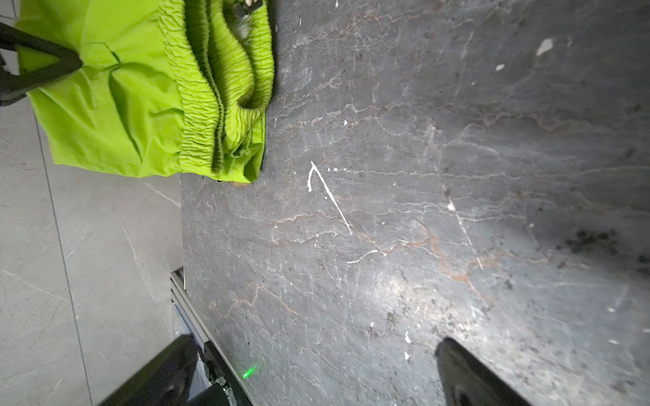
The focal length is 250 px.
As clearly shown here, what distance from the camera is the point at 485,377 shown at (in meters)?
0.070

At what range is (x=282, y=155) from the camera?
0.246 m

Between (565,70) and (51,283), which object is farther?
(51,283)

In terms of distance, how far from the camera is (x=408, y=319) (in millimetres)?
172

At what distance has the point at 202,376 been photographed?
0.482 m

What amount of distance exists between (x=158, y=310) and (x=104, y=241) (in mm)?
213

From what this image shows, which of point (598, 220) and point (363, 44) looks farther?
point (363, 44)

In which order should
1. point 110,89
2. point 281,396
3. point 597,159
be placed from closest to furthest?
point 597,159
point 110,89
point 281,396

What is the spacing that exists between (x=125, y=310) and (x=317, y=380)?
527 mm

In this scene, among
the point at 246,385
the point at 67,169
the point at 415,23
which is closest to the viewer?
the point at 415,23

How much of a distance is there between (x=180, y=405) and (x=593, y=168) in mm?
181

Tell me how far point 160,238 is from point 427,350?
587 millimetres

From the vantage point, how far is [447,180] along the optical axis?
0.146 m

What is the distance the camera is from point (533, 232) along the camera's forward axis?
4.83 inches

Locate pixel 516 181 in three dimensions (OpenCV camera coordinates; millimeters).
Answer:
(94, -10, 125)

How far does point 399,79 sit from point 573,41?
0.077 metres

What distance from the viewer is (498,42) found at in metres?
0.124

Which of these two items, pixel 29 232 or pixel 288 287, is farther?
pixel 29 232

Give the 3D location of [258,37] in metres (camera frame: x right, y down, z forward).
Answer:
(-0.059, -0.137, 0.219)

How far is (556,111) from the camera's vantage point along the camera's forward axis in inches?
4.44

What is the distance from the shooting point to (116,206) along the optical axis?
0.476 m

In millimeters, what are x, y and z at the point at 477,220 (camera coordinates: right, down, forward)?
(83, 9, 138)

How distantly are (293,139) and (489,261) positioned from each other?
0.175 metres
